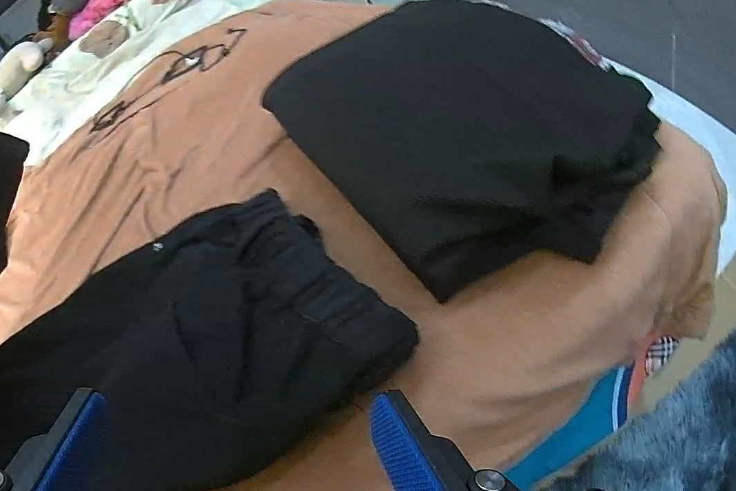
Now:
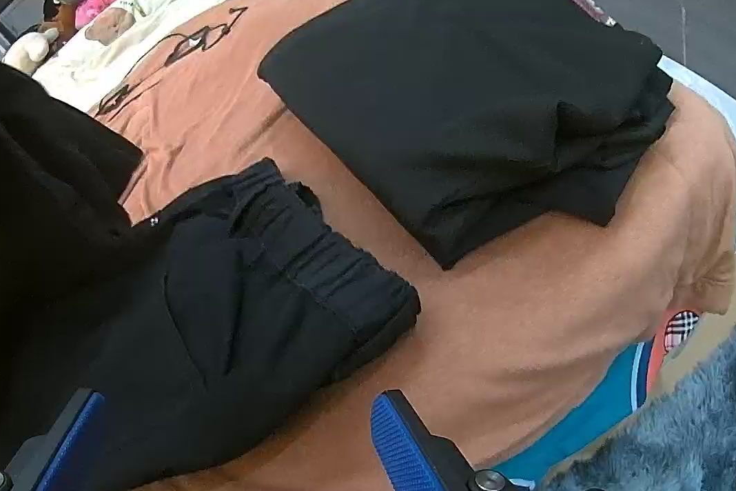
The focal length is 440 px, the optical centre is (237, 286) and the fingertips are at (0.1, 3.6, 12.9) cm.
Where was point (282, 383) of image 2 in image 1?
[291, 408]
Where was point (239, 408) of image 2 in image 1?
[252, 429]
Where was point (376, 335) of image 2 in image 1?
[378, 365]
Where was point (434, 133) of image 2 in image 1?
[436, 173]
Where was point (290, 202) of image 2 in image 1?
[297, 236]
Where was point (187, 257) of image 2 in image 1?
[194, 284]
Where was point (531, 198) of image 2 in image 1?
[523, 237]
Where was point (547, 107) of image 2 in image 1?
[543, 158]
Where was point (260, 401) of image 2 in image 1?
[272, 423]
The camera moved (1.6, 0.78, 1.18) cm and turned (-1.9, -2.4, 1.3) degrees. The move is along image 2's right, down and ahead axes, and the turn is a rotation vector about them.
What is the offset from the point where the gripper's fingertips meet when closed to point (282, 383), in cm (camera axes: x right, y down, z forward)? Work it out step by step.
Match in image 1: (291, 408)
Lens distortion: small
Corrected for the turn = (291, 408) rotated by (1.9, 2.4, -1.3) degrees = (312, 392)
Shift in x = 312 − 282 = 30 px
Pixels from centre = 312 − 237 = 75 px
Depth = (focal length × move right − pixels from centre × move ahead) ÷ shift = (440 × 1.6 − 75 × 1.18) ÷ 30 = (704 − 88.5) ÷ 30 = 615.5 ÷ 30 = 20.5 cm
Right of the camera = (x − centre x) × depth ÷ focal length = (282 − 237) × 20.5 ÷ 440 = 2.1 cm
Down from the camera = (y − centre y) × depth ÷ focal length = (383 − 286) × 20.5 ÷ 440 = 4.5 cm
From the fingertips = (right, down, depth) − fingertips = (2.1, 4.5, 20.5) − (0.1, 3.6, 12.9) = (2.0, 0.9, 7.6) cm
Is that point where the fingertips would close? no
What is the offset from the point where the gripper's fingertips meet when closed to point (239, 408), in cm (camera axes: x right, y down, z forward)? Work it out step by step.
Match in image 1: (252, 429)
Lens distortion: small
Corrected for the turn = (252, 429) rotated by (1.9, 2.4, -1.3) degrees = (273, 413)
Shift in x = 273 − 239 = 34 px
Pixels from centre = 273 − 237 = 36 px
Depth = (focal length × move right − pixels from centre × move ahead) ÷ shift = (440 × 1.6 − 36 × 1.18) ÷ 34 = (704 − 42.48) ÷ 34 = 661.52 ÷ 34 = 19.5 cm
Right of the camera = (x − centre x) × depth ÷ focal length = (239 − 237) × 19.5 ÷ 440 = 0.1 cm
Down from the camera = (y − centre y) × depth ÷ focal length = (408 − 286) × 19.5 ÷ 440 = 5.4 cm
From the fingertips = (right, down, depth) − fingertips = (0.1, 5.4, 19.5) − (0.1, 3.6, 12.9) = (0.0, 1.8, 6.6) cm
Is that point where the fingertips would close? no
